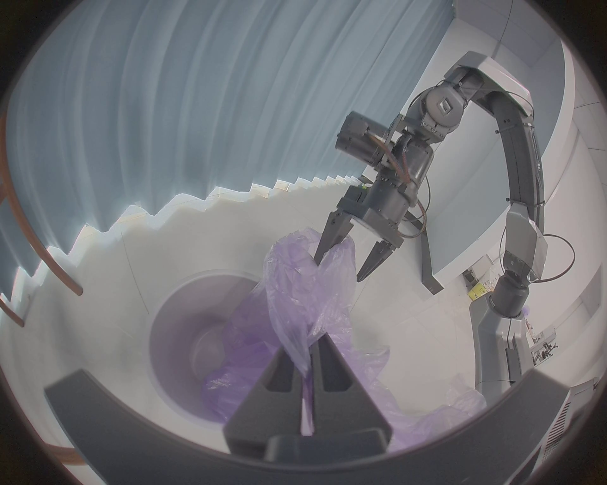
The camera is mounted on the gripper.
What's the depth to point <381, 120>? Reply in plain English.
The z-distance from the camera to point <381, 120> is 125.6 centimeters.
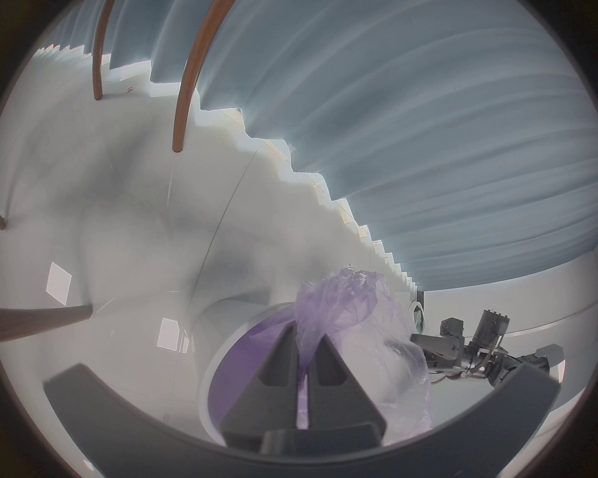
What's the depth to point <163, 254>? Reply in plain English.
The z-distance from the camera to point <163, 254> is 28.3 centimeters.
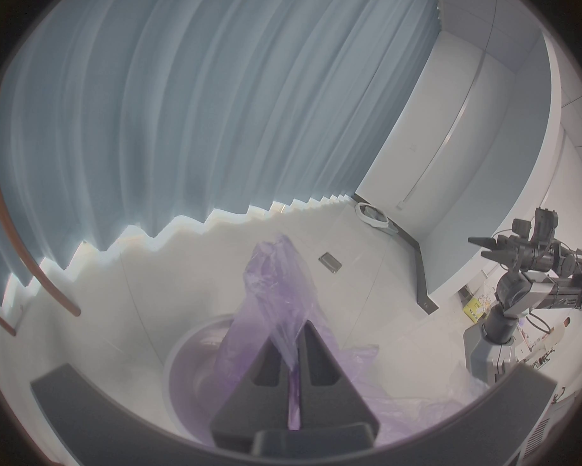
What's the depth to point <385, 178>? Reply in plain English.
The z-distance from the camera to point <385, 178> is 182.4 centimeters.
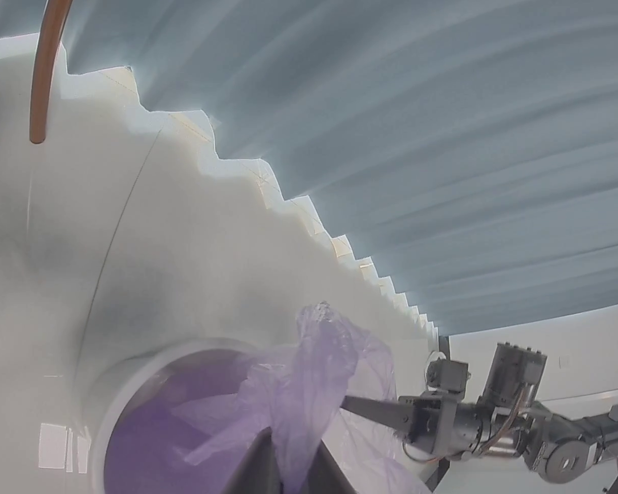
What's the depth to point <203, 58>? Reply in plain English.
The z-distance from the camera to point <203, 58> is 40.1 centimeters.
